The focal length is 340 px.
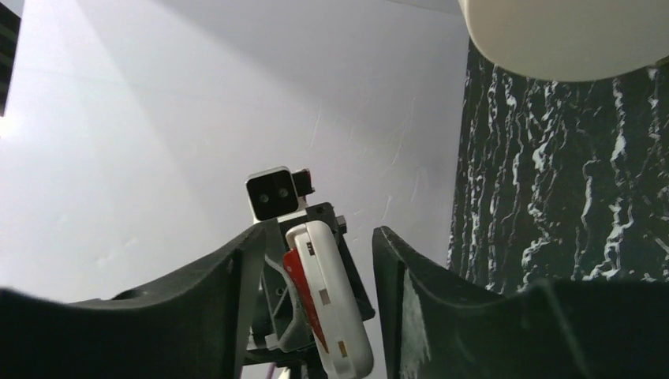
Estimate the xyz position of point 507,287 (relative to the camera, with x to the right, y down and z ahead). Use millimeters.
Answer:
(273, 150, 538)

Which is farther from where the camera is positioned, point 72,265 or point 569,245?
point 72,265

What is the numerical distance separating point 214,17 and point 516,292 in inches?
30.83

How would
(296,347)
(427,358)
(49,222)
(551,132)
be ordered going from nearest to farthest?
(427,358) < (296,347) < (551,132) < (49,222)

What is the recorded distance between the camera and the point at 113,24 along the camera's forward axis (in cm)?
70.5

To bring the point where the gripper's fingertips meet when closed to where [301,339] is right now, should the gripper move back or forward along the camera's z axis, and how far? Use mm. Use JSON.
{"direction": "forward", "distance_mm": 68}

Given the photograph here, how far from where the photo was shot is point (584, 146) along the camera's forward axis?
430mm

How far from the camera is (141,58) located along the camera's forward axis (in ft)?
2.324

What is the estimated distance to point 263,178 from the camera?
30.3 centimetres

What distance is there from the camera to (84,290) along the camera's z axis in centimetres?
66.9

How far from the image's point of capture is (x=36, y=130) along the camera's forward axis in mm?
675

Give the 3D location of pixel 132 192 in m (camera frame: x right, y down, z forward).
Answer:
(-0.413, -0.002, 0.691)

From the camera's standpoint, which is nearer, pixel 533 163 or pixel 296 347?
pixel 296 347

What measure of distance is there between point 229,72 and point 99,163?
32.1cm

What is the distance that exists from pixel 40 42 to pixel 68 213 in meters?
0.352

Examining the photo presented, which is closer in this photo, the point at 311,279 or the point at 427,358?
the point at 427,358

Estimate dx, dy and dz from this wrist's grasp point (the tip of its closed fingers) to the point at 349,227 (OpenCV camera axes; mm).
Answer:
(40, 56, 594)

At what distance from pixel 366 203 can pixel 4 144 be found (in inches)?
28.88

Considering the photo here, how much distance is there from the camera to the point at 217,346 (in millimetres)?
90

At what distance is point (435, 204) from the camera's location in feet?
2.532

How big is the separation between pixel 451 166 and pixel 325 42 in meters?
0.399

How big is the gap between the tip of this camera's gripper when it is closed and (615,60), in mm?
354

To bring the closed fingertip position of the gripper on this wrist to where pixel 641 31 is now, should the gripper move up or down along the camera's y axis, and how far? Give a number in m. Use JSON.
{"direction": "up", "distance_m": 0.159}

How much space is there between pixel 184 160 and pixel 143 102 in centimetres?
14.8

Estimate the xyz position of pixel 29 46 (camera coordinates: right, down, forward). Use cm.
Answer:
(-61.5, -29.6, 68.3)

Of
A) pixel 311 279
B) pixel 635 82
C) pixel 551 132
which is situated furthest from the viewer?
pixel 551 132

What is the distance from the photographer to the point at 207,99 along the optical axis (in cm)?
72.1
